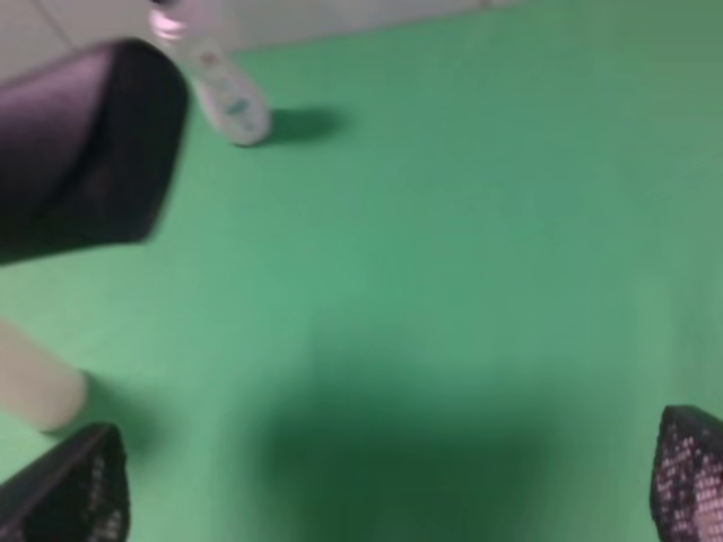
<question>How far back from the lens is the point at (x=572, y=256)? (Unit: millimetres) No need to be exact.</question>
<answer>Approx. 427 mm</answer>
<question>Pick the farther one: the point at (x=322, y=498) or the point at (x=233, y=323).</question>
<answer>The point at (x=233, y=323)</answer>
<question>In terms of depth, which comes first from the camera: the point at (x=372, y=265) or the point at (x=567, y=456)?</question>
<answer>The point at (x=567, y=456)</answer>
